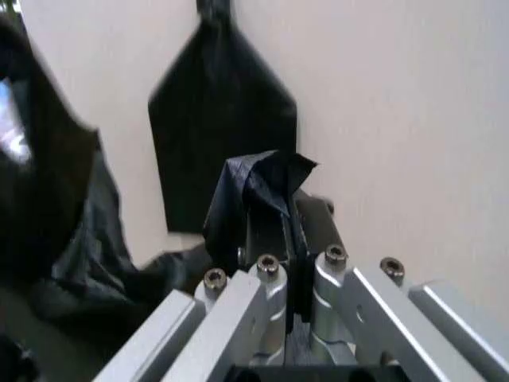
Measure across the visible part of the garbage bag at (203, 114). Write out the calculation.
True size ~ 28.8 cm
Endpoints: (151, 123), (292, 101)
Size in pixels = sqrt((292 - 151)**2 + (123 - 101)**2) = 143 px
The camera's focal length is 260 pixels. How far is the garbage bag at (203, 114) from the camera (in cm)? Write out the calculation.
Depth = focal length * true size / size in pixels = 260 * 28.8 / 143 = 52.4 cm
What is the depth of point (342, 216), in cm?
52.3
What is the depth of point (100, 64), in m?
0.60
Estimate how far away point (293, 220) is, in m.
0.11
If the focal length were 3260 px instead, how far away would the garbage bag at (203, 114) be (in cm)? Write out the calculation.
Depth = focal length * true size / size in pixels = 3260 * 28.8 / 143 = 656.6 cm
